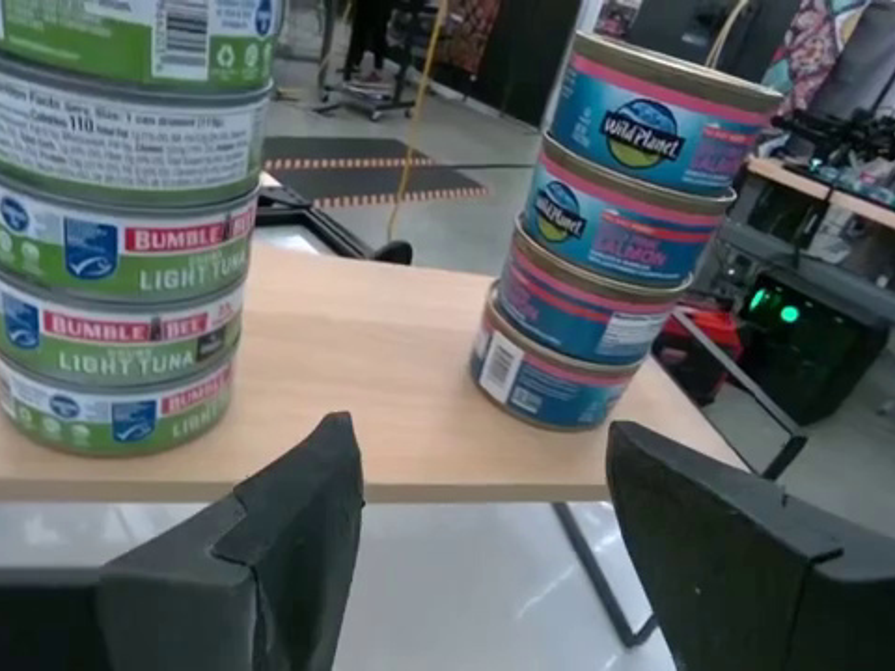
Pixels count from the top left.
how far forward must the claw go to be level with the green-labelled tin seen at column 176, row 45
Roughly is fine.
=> 0.06 m
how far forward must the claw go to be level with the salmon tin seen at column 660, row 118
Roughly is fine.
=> 0.14 m
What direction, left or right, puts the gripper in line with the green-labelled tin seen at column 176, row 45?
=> left
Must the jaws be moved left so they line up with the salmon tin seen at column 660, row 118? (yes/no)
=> no
